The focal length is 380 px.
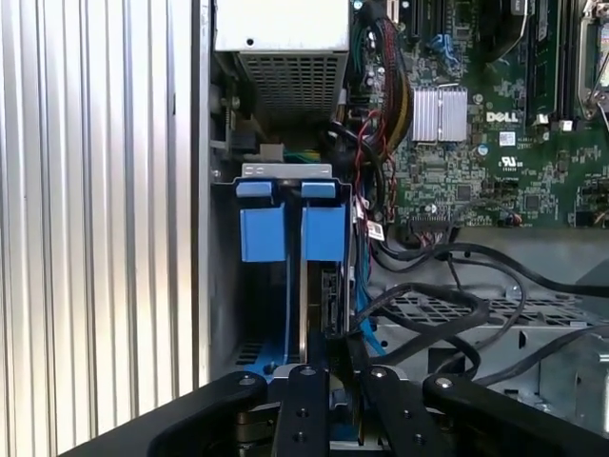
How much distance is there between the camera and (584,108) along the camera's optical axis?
312mm

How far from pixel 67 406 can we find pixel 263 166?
322 mm

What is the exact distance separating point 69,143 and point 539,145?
1.354 ft

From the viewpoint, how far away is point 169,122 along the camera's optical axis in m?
0.339

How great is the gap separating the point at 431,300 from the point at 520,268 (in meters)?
0.087

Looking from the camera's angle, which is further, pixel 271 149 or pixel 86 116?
pixel 86 116

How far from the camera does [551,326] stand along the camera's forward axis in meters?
0.242

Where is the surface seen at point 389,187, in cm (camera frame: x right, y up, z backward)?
(7.2, 3.9, -31.7)

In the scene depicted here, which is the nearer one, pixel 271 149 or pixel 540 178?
pixel 271 149

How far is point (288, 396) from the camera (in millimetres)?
95

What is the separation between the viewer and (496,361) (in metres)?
0.241

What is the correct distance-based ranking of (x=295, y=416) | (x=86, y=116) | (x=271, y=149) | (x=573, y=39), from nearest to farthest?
(x=295, y=416) < (x=271, y=149) < (x=573, y=39) < (x=86, y=116)

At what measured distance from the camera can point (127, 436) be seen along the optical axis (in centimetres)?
7.9

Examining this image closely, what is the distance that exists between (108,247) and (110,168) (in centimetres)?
7.2

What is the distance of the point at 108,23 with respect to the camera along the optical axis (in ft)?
1.104

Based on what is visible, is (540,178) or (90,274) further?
(90,274)

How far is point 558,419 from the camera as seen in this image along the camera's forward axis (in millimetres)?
82

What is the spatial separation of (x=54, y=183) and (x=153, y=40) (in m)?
0.158

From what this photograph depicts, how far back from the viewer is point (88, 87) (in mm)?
338

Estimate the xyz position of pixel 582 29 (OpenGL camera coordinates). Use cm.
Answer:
(23.0, 16.8, -30.8)

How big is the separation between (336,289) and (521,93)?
0.828 ft

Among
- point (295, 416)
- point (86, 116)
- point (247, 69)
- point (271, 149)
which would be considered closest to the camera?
point (295, 416)

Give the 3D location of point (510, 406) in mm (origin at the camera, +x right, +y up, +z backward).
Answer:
(49, -41, -88)
